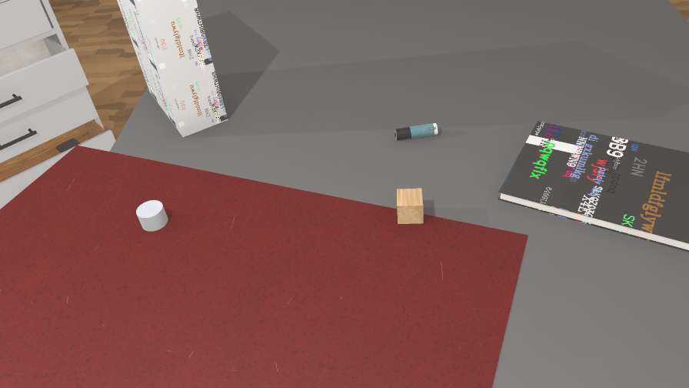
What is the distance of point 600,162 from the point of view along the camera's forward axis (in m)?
0.620

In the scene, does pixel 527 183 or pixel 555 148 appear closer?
pixel 527 183

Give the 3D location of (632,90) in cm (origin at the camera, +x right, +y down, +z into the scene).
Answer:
(36.5, -13.1, 73.7)

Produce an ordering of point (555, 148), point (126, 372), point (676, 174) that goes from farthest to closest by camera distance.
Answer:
point (555, 148) > point (676, 174) > point (126, 372)

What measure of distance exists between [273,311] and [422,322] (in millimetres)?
133

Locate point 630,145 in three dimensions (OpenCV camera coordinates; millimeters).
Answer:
(313, -54, 637)

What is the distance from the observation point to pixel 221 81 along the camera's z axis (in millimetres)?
854

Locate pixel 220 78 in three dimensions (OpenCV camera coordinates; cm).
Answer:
(-18.4, -17.0, 86.1)

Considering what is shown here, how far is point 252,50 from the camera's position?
92.2 centimetres

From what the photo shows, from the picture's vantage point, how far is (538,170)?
619 mm

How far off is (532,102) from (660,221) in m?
0.246

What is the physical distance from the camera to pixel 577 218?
0.572m

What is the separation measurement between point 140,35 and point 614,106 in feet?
1.930

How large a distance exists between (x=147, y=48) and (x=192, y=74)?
6.3 cm

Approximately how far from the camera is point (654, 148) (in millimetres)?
630

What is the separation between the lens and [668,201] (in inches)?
22.30

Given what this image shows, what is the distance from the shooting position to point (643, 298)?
497 millimetres

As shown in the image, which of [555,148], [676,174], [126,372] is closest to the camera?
[126,372]

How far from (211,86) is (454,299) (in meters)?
0.414

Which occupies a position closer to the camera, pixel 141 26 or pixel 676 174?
pixel 676 174

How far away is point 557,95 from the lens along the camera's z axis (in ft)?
2.440

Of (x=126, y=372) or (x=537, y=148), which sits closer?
(x=126, y=372)

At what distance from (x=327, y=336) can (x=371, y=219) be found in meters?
0.147
